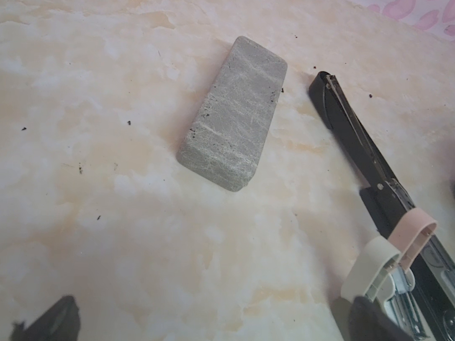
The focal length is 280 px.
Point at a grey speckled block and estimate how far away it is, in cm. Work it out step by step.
Position in the image: (222, 146)
Edge pixels: (205, 97), (268, 129)
Size in pixels = √((268 − 205)² + (129 − 97)²) = 71 px
Real size ≈ 6.4 cm
Depth = focal length × real size ÷ size in pixels = 280 × 6.4 ÷ 71 = 25.2 cm
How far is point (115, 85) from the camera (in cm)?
27.2
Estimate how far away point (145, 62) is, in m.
0.298
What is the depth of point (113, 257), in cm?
20.1
